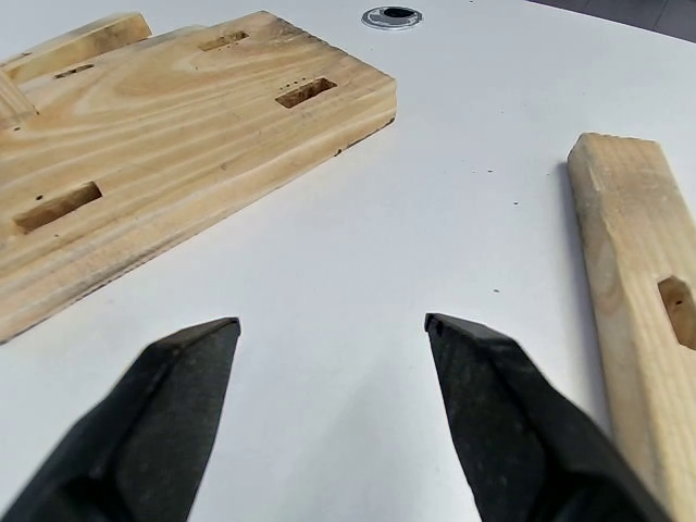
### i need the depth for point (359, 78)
It's 9in away.

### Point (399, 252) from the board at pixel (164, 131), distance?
approx 6in

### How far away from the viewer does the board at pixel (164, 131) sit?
8in or so.

